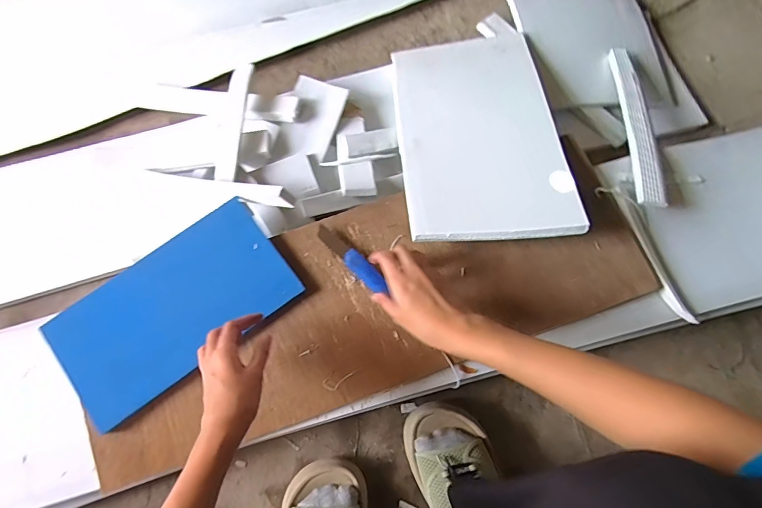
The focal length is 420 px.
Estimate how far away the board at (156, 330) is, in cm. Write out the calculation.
Edges: (70, 382), (270, 239)
Physical size: about 29.6 cm
Size in the image = sqrt((270 - 70)^2 + (382 - 239)^2) = 246 px
Depth = focal length * physical size / size in the image = 420 * 29.6 / 246 = 50.5 cm
